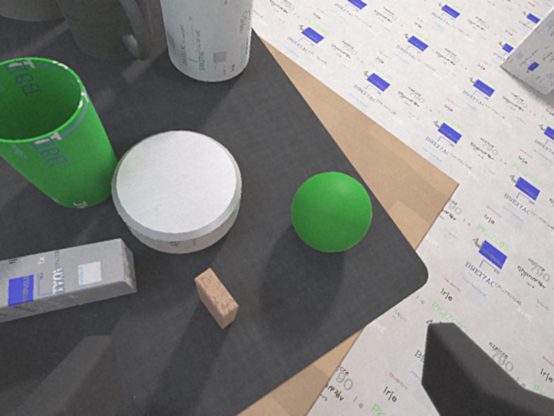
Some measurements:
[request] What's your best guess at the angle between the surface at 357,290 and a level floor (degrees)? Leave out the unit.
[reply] 0
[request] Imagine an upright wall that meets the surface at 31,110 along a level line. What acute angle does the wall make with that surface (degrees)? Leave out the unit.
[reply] 1
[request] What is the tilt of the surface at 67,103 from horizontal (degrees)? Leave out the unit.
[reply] 89
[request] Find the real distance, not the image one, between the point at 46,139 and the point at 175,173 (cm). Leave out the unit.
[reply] 7.4
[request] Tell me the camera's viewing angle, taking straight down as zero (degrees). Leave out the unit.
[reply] 26
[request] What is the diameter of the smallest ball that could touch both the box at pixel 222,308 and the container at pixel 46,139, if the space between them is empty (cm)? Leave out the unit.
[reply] 10.1
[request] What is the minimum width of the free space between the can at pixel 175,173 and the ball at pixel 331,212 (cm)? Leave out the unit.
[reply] 3.7
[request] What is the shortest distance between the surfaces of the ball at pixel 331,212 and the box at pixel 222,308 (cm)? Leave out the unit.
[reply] 6.6
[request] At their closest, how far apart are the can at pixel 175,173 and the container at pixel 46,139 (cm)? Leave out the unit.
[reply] 0.6
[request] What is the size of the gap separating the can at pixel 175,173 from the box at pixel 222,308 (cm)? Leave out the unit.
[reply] 2.9
